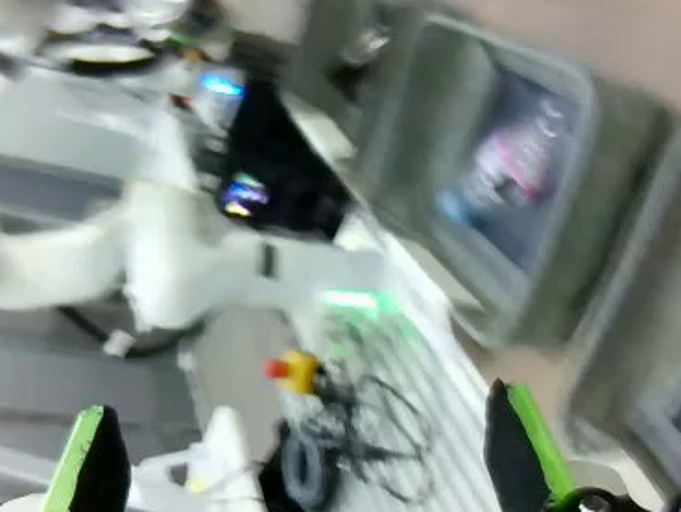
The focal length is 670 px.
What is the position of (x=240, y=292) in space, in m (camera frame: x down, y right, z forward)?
(0.056, -0.151, 1.024)

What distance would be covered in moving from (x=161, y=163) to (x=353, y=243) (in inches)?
59.58

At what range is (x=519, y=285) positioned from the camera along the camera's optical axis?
1.999ft

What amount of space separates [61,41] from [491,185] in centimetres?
45.4

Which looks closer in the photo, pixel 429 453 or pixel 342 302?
pixel 429 453

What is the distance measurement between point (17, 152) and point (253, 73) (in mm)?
4161

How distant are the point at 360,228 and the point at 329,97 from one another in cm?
27.1

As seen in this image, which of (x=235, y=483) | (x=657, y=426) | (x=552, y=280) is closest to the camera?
(x=657, y=426)

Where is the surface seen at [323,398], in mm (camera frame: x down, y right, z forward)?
(247, -27, 1162)

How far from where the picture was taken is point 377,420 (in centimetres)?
102.5

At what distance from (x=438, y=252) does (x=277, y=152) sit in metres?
1.80

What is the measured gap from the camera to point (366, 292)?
1083 millimetres

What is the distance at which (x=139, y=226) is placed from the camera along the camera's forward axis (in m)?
0.93

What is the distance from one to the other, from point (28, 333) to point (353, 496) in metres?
3.70

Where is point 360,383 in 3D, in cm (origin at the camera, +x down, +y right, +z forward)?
(20.4, 3.4, 107.6)

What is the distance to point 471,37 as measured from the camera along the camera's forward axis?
664mm

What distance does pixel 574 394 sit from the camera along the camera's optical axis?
433mm

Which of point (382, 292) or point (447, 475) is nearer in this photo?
point (447, 475)

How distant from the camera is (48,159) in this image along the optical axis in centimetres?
551.1

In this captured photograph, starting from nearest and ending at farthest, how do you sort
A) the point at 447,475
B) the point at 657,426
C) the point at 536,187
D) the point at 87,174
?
the point at 657,426 < the point at 536,187 < the point at 447,475 < the point at 87,174

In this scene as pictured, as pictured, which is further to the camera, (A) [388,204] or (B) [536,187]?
(A) [388,204]

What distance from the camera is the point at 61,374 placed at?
12.986ft

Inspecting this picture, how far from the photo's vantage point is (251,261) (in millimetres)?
1021
